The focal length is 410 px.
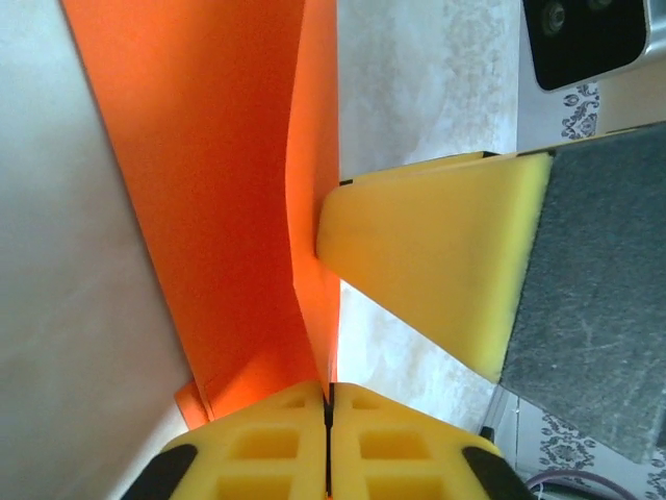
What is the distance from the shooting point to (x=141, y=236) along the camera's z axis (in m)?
0.083

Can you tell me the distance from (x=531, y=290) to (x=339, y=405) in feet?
0.131

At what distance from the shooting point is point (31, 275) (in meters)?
0.067

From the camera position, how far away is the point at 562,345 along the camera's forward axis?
0.063 metres

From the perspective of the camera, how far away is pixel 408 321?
0.069 meters

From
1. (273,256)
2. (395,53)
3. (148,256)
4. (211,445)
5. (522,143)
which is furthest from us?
(522,143)

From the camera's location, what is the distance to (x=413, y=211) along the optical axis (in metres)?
0.068

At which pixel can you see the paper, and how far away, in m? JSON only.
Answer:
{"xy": [219, 177], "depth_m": 0.096}

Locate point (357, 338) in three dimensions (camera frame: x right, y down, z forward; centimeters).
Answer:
(1.3, 3.4, 16.6)

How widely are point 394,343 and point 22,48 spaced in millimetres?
175

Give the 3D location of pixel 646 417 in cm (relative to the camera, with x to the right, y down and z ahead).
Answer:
(5.2, 2.6, 6.5)

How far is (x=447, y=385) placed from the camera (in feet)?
0.935

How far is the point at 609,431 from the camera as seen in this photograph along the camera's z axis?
6.6 centimetres

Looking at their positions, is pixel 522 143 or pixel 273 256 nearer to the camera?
pixel 273 256

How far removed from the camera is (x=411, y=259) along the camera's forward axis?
0.068 metres

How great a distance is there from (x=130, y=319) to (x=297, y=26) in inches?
3.40

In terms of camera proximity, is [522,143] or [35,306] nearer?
[35,306]

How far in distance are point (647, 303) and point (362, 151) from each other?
4.36 inches
